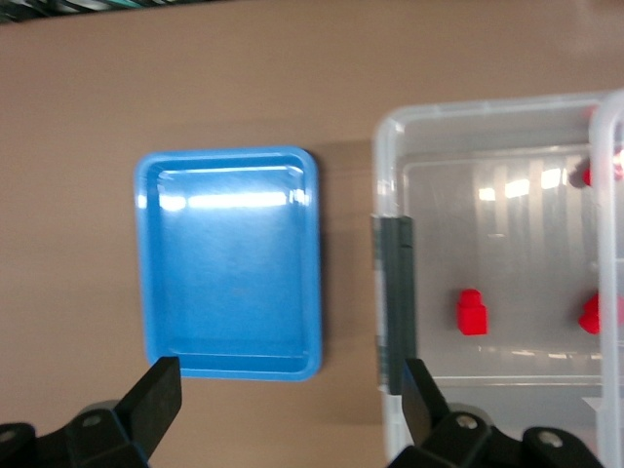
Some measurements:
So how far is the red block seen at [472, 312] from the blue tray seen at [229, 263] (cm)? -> 34.8
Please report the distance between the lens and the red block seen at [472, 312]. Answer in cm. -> 49.4
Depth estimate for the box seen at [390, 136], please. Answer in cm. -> 36.4
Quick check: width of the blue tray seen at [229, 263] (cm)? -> 27.1
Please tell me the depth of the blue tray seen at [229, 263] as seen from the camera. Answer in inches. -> 22.4
